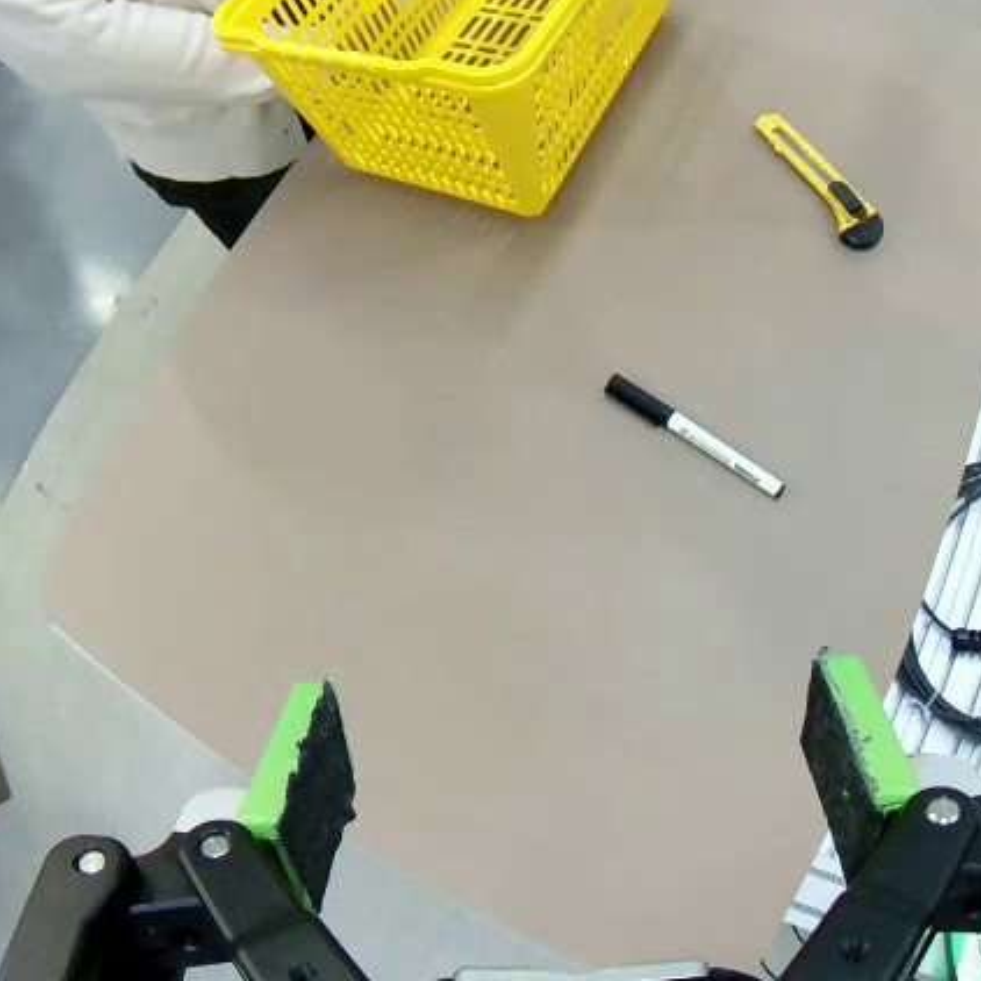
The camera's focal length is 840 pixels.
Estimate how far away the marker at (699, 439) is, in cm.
55.6
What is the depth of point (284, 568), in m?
0.556
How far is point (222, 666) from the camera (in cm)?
53.5
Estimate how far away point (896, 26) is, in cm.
67.1
